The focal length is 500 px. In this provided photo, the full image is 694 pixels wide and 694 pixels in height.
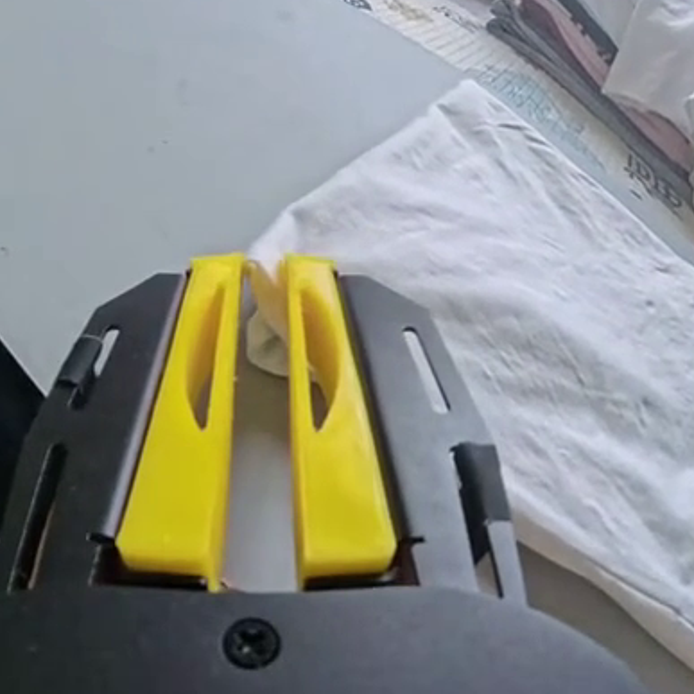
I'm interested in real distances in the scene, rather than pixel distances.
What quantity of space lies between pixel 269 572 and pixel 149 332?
0.374 ft

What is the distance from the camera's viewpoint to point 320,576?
0.068 m

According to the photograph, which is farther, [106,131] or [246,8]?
[246,8]

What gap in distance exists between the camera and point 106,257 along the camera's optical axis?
223 millimetres

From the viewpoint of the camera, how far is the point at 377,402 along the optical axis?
88 mm

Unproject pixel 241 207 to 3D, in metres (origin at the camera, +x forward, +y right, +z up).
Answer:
(0.274, -0.060, 0.079)

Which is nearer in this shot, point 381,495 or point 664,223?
point 381,495

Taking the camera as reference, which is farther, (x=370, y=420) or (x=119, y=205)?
(x=119, y=205)

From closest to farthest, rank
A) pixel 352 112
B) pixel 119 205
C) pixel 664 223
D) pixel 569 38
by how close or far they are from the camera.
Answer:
pixel 119 205 → pixel 352 112 → pixel 664 223 → pixel 569 38

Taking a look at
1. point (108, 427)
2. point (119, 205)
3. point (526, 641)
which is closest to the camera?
point (526, 641)

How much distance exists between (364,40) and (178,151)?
31.3cm

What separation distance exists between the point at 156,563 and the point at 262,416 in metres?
0.132

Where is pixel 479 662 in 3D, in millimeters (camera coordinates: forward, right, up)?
(53, 16, -37)

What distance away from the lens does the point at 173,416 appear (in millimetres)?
81

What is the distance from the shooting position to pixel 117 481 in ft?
0.229

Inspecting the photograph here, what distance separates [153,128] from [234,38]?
170 mm

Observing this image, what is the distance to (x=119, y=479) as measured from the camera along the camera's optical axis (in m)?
0.070

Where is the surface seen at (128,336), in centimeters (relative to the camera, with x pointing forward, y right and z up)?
(9.1, -4.2, 0.1)

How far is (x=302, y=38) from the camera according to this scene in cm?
42.9

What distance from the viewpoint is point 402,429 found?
0.085m

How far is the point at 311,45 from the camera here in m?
0.424

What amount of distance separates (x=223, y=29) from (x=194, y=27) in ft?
0.094
